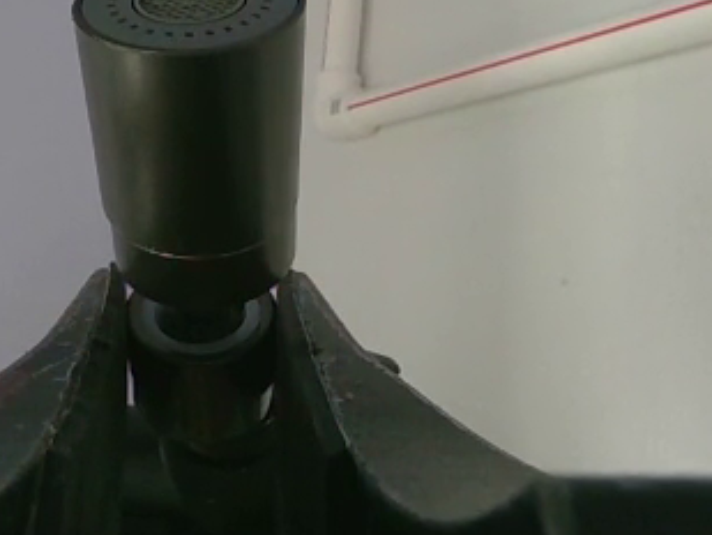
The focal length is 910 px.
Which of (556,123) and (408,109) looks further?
(408,109)

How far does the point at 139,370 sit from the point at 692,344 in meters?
0.349

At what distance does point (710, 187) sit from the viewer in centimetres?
43.3

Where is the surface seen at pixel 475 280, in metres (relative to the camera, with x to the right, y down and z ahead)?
(0.068, 0.006, 0.544)

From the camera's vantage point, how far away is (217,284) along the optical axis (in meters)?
0.119

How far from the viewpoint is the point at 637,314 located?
0.457 meters

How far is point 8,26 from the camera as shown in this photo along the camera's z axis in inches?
26.47

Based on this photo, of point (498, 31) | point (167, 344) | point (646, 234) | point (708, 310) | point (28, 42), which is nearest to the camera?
point (167, 344)

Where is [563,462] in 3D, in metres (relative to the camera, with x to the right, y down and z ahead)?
(0.102, 0.096, 0.481)

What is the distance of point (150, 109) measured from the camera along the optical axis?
10.0 cm

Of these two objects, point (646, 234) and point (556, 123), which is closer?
point (646, 234)

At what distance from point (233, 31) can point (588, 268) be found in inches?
15.93

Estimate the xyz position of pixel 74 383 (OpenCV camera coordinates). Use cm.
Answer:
(-3.0, 1.2, 9.5)

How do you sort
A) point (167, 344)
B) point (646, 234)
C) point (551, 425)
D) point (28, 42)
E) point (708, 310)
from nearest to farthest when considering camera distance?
point (167, 344), point (708, 310), point (646, 234), point (551, 425), point (28, 42)

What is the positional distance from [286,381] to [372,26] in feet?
1.880

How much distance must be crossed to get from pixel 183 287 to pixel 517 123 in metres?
0.438

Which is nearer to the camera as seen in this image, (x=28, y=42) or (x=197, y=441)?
(x=197, y=441)

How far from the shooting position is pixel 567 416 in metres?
0.481

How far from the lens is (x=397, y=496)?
6.5 centimetres

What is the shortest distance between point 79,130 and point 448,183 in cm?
31.6

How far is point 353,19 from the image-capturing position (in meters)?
0.652

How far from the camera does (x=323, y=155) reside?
0.686 metres

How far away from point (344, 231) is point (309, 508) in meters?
0.563
